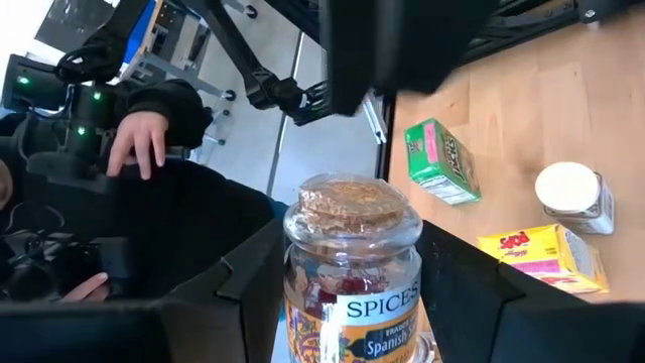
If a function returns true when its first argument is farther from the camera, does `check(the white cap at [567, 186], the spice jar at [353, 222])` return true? Yes.
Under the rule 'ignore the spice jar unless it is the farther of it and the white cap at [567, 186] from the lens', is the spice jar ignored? Yes.
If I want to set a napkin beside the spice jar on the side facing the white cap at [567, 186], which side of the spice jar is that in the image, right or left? Right.
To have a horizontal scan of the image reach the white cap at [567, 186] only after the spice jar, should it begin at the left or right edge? Left.
